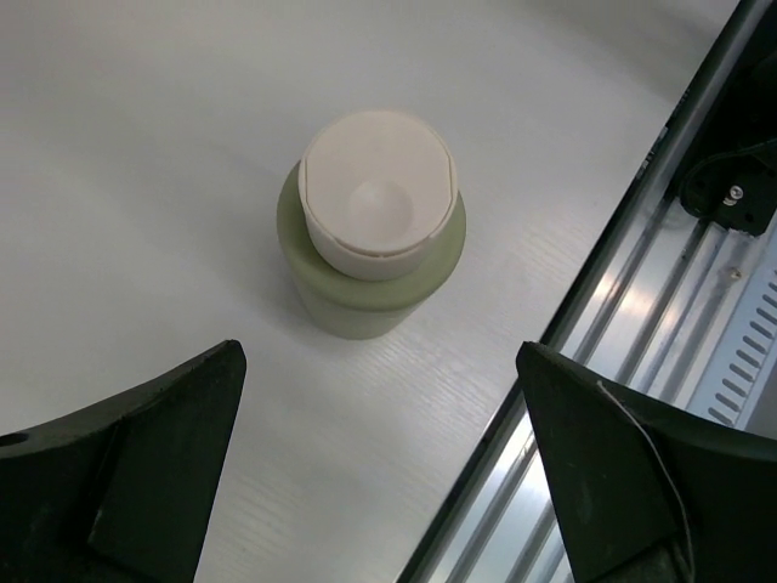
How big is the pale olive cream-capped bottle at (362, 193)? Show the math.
Actual size ~ 6.9 cm
Edge pixels: (335, 121), (408, 312)
Size in the image = sqrt((408 - 335)**2 + (312 - 121)**2) = 204 px
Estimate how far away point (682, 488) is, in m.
0.069
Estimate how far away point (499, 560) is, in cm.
26.6
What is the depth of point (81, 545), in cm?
7.1
